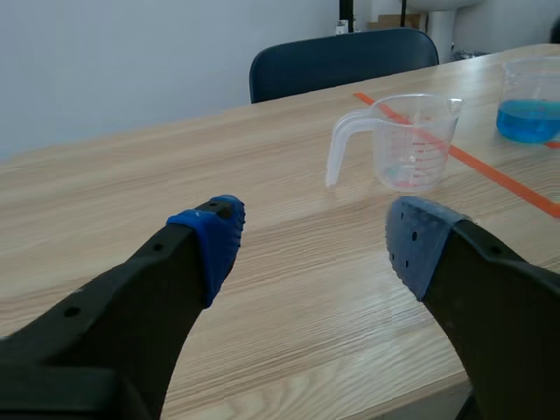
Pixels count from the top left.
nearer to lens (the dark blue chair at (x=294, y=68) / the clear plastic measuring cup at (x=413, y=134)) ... the clear plastic measuring cup
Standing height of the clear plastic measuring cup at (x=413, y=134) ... 87 mm
